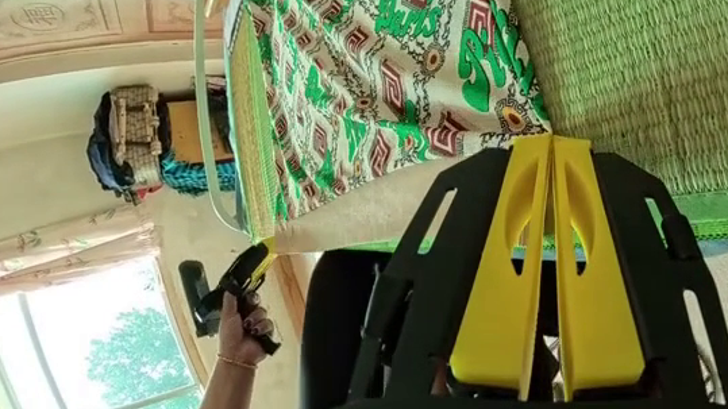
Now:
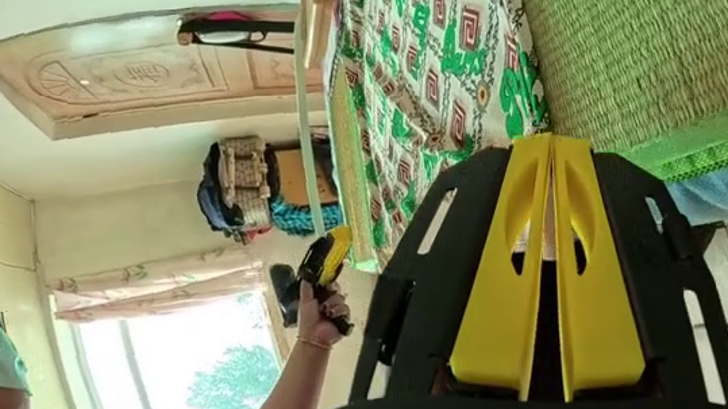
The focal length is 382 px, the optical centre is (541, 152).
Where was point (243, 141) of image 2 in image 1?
[135, 90]
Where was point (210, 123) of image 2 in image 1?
[102, 70]
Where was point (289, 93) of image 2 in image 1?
[185, 39]
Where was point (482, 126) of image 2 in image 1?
[428, 92]
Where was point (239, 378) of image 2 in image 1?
[136, 345]
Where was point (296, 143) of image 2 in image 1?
[190, 94]
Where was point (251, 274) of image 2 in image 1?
[143, 238]
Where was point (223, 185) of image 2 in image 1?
[114, 140]
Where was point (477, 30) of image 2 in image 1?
out of view
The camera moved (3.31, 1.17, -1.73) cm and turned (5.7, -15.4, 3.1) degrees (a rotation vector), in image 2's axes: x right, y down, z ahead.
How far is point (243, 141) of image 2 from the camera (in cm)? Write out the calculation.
Same point in image 1: (135, 90)
Lens distortion: too large to triangulate
Depth ≈ 203.3 cm
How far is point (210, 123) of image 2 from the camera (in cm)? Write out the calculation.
Same point in image 1: (102, 70)
Lens distortion: too large to triangulate
Depth ≈ 175.9 cm
